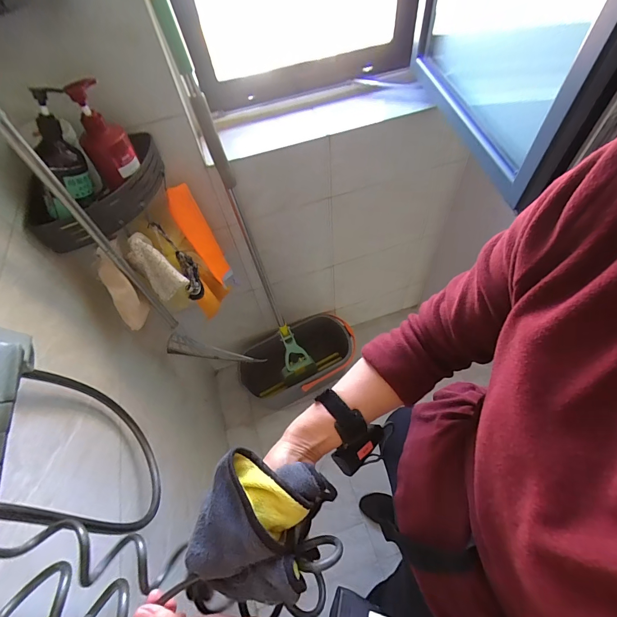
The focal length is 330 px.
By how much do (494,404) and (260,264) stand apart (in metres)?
0.83

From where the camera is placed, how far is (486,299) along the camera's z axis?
11.40 inches

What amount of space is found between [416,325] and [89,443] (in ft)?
1.76

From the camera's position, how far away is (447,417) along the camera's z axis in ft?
1.45

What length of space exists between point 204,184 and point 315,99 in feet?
1.21

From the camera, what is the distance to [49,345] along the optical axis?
0.50 m

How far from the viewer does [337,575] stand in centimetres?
104.1

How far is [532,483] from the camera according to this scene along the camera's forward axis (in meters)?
0.21

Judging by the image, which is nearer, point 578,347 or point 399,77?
point 578,347

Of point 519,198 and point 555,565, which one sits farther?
point 519,198

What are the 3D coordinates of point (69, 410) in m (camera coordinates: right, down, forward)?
(-0.366, 0.156, 0.512)

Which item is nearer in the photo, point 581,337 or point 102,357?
point 581,337

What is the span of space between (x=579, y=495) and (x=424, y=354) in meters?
0.20

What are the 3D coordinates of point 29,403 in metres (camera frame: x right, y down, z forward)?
(-0.363, 0.123, 0.435)

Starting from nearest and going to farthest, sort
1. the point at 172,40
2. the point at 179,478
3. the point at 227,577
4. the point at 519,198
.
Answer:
the point at 227,577
the point at 519,198
the point at 172,40
the point at 179,478

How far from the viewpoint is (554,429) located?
8.10 inches

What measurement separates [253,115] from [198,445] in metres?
0.93

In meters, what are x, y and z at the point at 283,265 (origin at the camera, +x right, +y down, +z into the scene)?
(-0.078, -0.135, 1.057)

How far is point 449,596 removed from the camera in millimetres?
361

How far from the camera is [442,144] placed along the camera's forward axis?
0.89 metres

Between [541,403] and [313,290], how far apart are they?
3.357 feet

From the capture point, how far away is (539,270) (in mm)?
226

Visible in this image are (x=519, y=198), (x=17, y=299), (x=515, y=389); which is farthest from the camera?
(x=519, y=198)
